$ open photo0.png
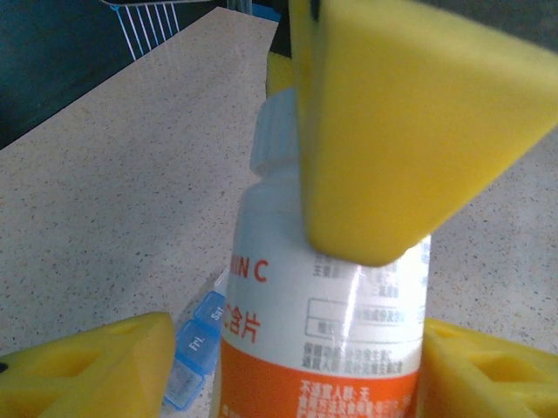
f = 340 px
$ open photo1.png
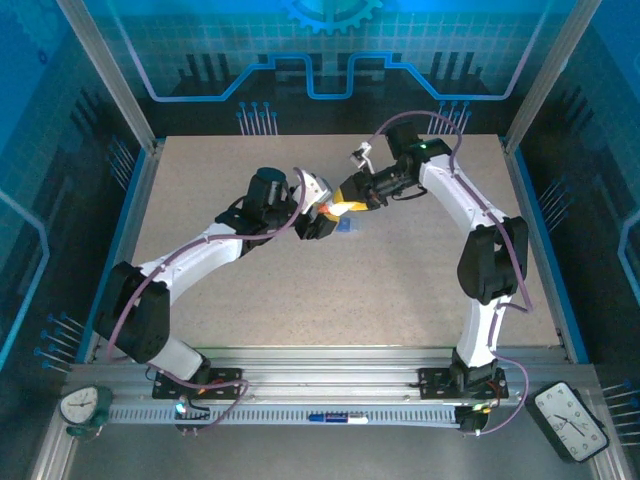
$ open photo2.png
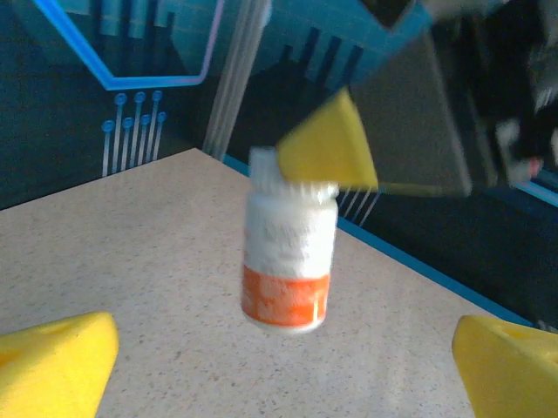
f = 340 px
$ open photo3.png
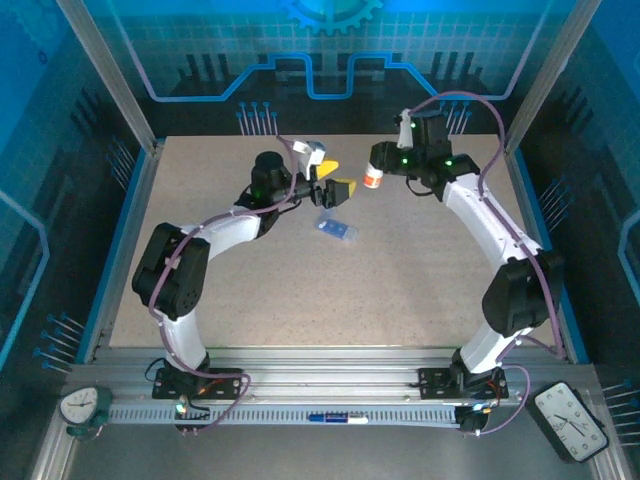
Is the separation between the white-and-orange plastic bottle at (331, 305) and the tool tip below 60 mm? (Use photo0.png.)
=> yes
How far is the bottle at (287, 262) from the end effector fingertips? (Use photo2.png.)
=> Estimated at 53 mm.
